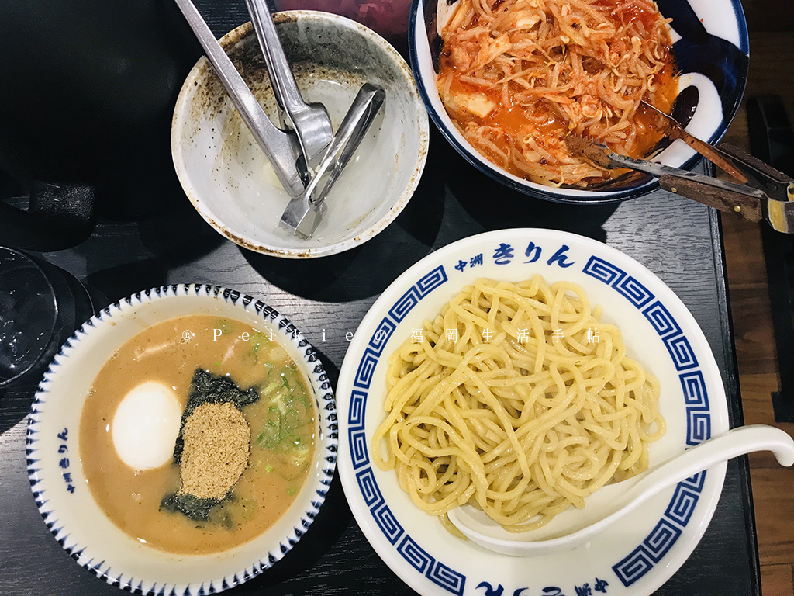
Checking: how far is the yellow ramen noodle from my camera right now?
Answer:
That's 0.400 metres.
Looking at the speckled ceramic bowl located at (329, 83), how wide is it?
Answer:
0.154 metres
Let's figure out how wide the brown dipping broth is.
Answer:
Close to 0.141 metres.
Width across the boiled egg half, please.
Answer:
0.040 metres, roughly.
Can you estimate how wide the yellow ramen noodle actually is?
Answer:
My estimate is 0.176 metres.
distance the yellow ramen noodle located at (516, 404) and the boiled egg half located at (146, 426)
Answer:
Best guess: 0.222 metres.
